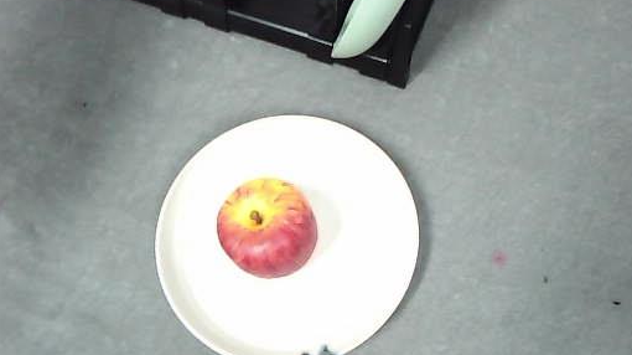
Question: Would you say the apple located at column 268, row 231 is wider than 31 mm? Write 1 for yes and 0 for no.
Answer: 1

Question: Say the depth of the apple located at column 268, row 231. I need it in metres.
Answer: Roughly 0.390 m.

